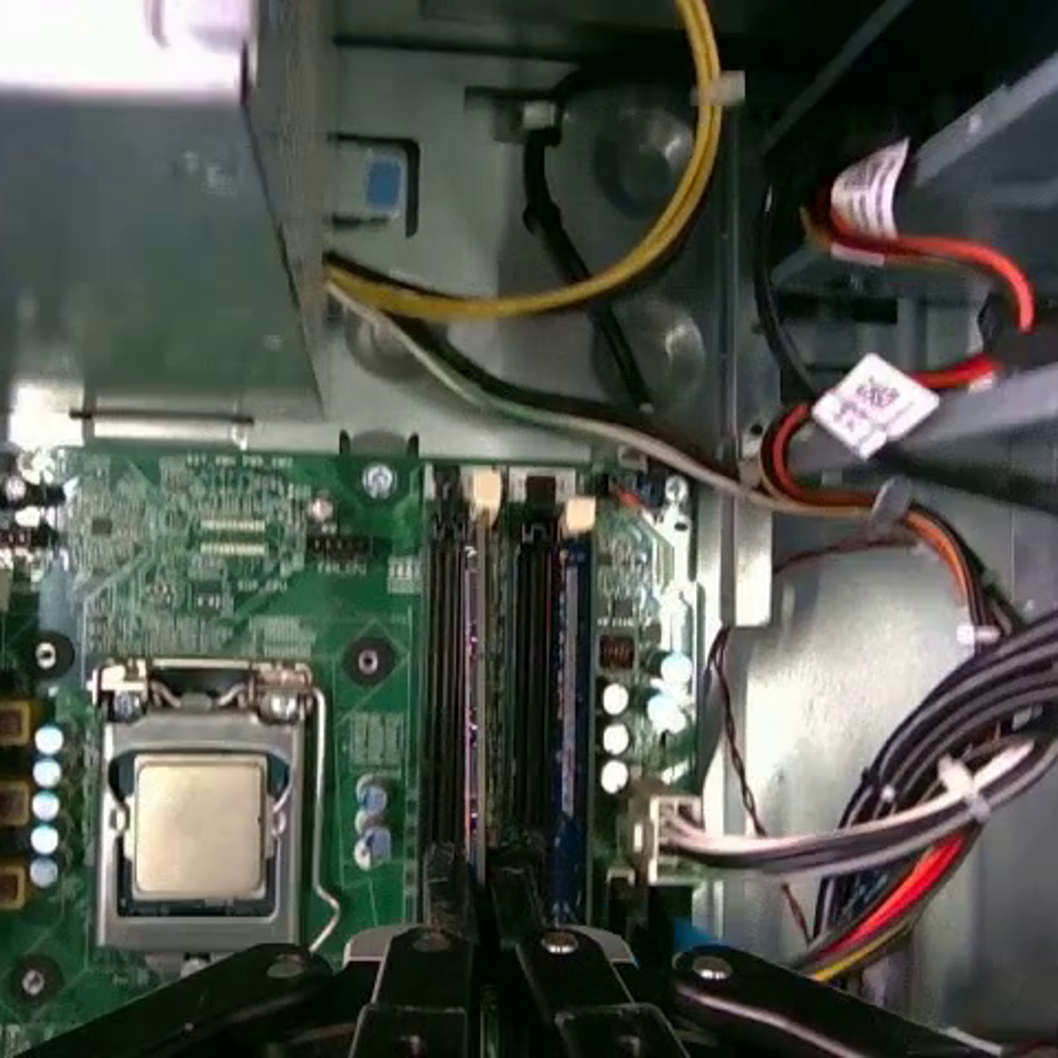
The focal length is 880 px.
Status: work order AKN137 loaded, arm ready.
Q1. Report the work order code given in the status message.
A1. AKN137

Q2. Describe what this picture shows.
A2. The inside of an open desktop computer is shown, with a green circuit board, a processor in its socket, memory slots and bundles of cables, and black gripper fingers at the bottom.

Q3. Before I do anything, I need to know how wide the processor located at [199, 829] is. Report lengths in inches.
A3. 1.2 in

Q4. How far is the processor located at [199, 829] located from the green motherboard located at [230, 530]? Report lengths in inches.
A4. 2.7 in

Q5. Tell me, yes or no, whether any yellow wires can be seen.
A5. Yes, yellow wires curve across the upper part of the photo.

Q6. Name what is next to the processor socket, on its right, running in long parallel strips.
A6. The memory slots are to the right of the processor socket.

